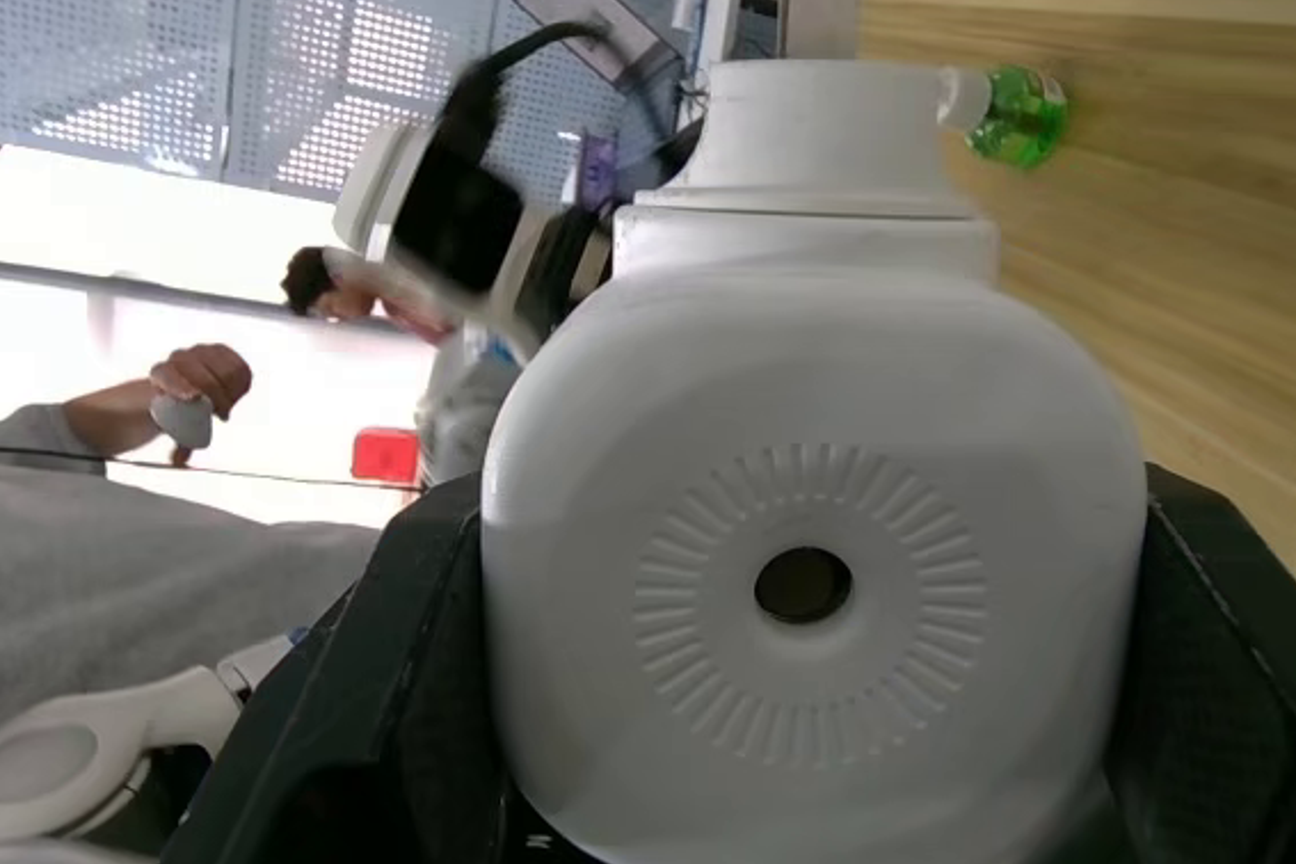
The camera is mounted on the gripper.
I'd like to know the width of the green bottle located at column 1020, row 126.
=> 0.04 m.
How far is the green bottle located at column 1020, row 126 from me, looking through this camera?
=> 0.41 m.
